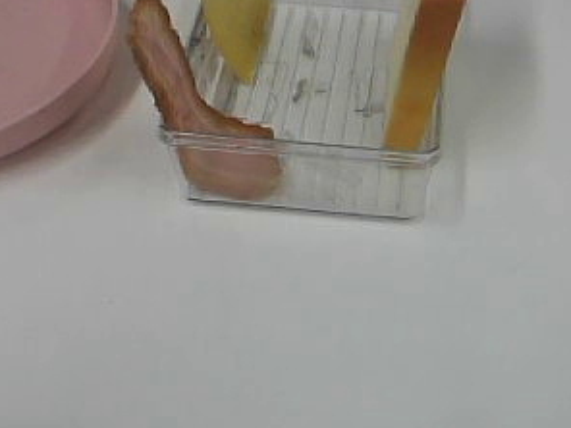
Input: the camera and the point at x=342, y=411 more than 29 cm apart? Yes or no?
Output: Yes.
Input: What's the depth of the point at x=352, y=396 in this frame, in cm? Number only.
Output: 40.7
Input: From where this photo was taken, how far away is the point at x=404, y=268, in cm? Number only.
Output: 45.4
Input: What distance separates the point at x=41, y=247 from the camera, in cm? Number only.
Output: 46.9
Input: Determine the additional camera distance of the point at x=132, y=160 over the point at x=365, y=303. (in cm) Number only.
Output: 6.7
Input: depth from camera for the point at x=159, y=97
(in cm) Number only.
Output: 45.0
